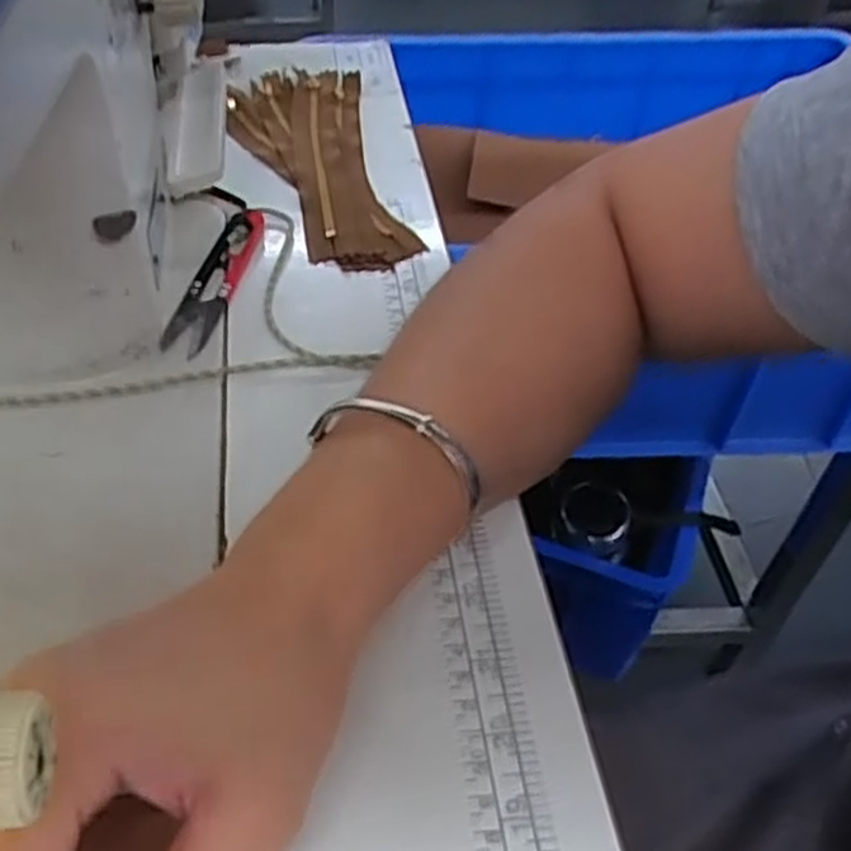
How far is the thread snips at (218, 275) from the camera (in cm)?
43.2
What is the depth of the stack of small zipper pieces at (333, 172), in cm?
51.7
